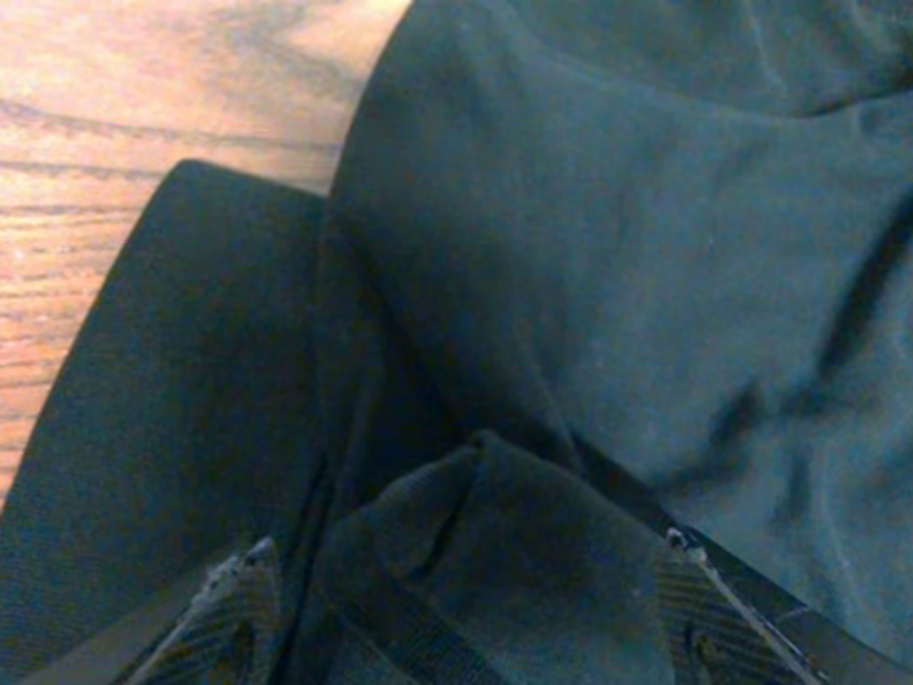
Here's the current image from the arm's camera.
Distance from the fingertips to the black fabric at 683,248: 13.9 cm.
